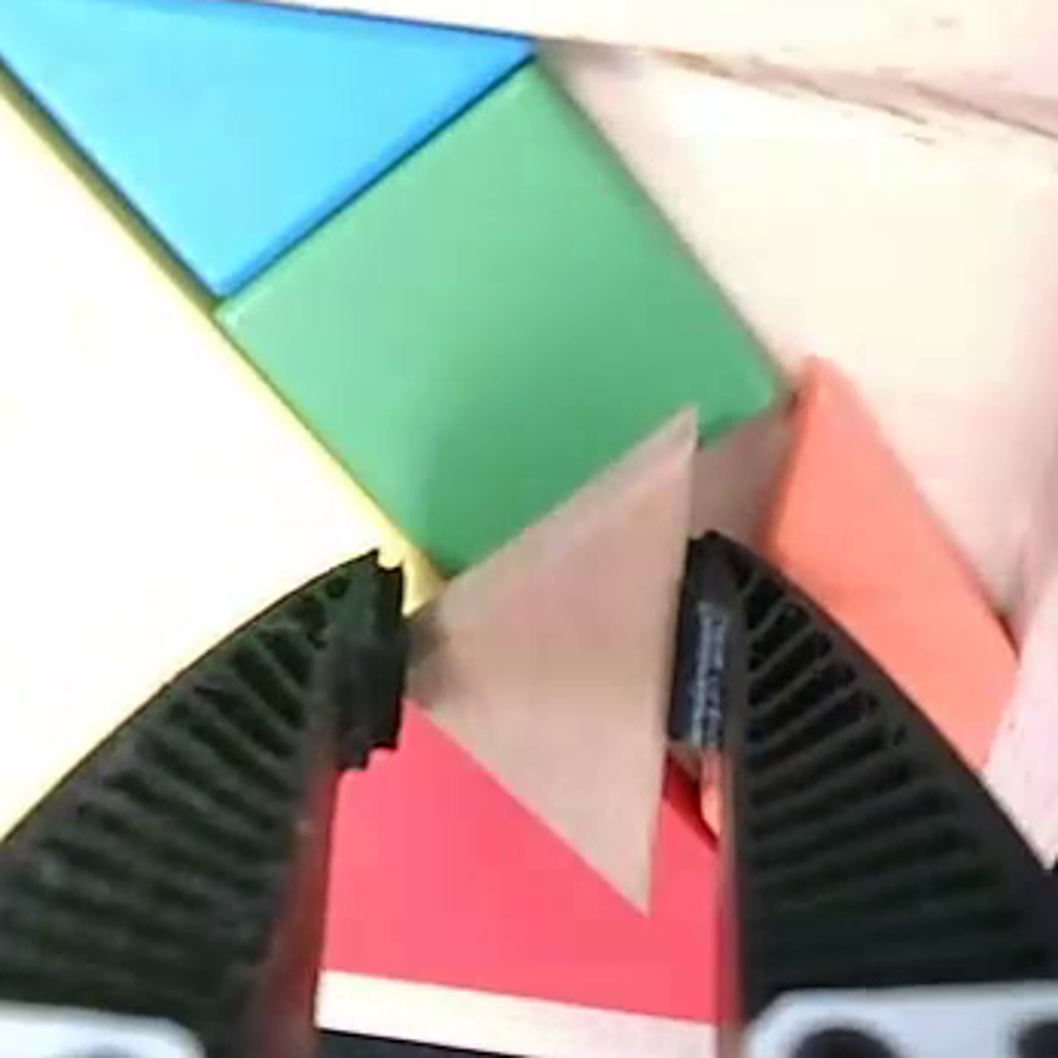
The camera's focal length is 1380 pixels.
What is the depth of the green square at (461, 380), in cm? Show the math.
Actual span ≈ 3.6 cm
Opposite edges: (349, 468), (663, 222)
Apparent span = √((663 − 349)² + (468 − 222)²) = 399 px
Distance = focal length × actual span / apparent span = 1380 × 3.6 / 399 = 12.5 cm
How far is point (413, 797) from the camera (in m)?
0.14
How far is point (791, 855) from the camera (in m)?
0.09
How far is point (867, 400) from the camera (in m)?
0.13
